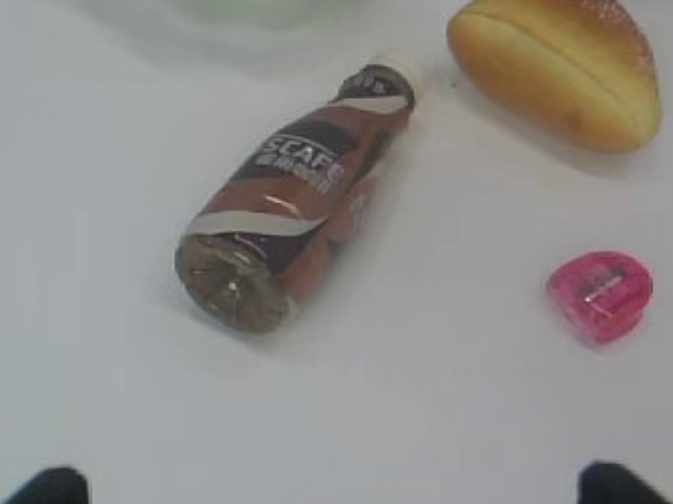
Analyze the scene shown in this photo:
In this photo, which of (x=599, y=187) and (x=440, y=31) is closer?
(x=599, y=187)

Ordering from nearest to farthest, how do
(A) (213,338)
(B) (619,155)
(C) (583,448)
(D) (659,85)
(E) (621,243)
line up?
(C) (583,448), (A) (213,338), (E) (621,243), (B) (619,155), (D) (659,85)

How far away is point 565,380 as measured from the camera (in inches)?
16.43

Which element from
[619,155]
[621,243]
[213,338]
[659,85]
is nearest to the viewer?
[213,338]

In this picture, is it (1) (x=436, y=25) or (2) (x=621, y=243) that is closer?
(2) (x=621, y=243)

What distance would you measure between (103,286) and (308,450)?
0.123 m

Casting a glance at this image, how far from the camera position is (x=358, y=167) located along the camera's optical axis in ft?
1.414

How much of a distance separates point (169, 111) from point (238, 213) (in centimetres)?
14.3

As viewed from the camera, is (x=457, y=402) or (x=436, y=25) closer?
(x=457, y=402)

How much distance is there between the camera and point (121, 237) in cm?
45.9

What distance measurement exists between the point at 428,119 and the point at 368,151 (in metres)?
0.090

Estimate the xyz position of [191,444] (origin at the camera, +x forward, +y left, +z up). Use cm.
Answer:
(39.0, 5.8, -7.7)

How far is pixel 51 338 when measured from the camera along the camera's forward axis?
421 millimetres

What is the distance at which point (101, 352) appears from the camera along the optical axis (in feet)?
1.366

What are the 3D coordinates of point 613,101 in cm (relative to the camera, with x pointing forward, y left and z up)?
(47.1, -13.0, 7.1)

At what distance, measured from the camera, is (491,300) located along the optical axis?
443 millimetres

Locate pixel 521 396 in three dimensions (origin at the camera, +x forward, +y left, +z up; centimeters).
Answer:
(41.1, -7.7, -6.0)

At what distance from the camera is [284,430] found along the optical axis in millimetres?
396

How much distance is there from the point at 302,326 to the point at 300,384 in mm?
30

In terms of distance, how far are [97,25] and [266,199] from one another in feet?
0.720

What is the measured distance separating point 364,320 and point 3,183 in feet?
0.627

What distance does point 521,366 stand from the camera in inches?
16.57

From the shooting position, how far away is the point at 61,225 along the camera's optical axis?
1.516 ft
